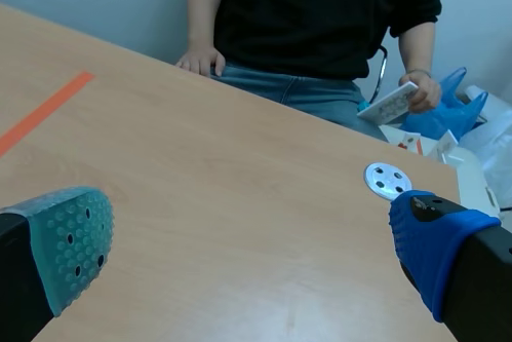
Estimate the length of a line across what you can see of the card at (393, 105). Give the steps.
True size ≈ 12.4 cm
Edge pixels: (369, 121), (416, 91)
Size in the image = sqrt((416 - 369)^2 + (121 - 91)^2) = 56 px
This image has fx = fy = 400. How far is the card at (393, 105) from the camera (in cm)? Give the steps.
Distance from the camera = focal length * true size / size in the image = 400 * 12.4 / 56 = 88.6 cm
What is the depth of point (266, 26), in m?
0.870
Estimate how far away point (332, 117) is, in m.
0.926
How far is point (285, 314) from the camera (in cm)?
40.8
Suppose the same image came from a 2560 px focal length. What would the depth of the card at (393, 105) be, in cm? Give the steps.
Distance from the camera = focal length * true size / size in the image = 2560 * 12.4 / 56 = 566.9 cm
